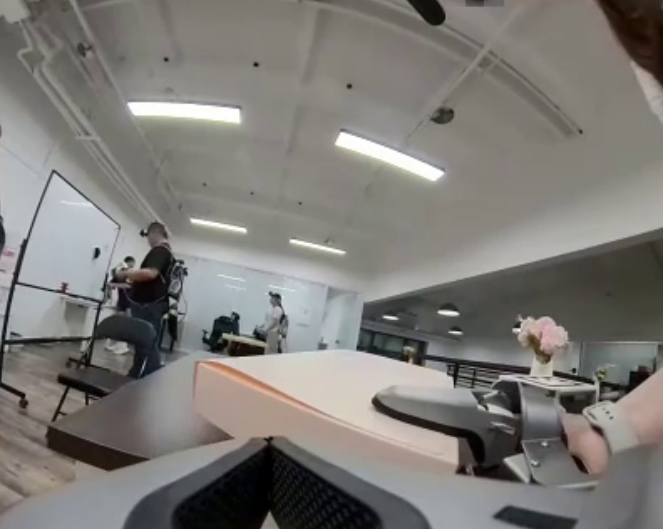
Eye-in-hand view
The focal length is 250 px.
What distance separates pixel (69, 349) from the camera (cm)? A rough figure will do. 223 cm
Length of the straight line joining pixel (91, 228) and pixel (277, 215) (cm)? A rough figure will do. 431 cm
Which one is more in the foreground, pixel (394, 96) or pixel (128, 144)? Pixel (394, 96)
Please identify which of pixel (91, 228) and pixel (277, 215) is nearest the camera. Pixel (91, 228)
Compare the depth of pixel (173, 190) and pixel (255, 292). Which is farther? Pixel (255, 292)
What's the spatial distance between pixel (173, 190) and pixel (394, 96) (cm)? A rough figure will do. 409 cm
